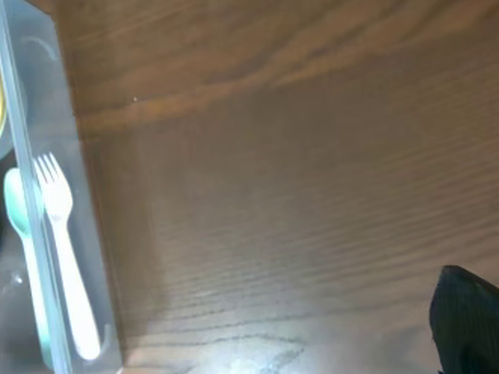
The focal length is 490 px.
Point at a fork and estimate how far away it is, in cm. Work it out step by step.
Position in the image: (56, 192)
Endpoints: (47, 155), (93, 358)
Size in the image = √((93 − 47)² + (358 − 155)²) = 208 px
Actual size ≈ 16.1 cm
Depth = focal length × actual size ÷ size in the image = 490 × 16.1 ÷ 208 = 37.9 cm
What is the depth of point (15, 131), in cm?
30.1
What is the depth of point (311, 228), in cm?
34.0
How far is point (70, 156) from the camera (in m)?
0.40
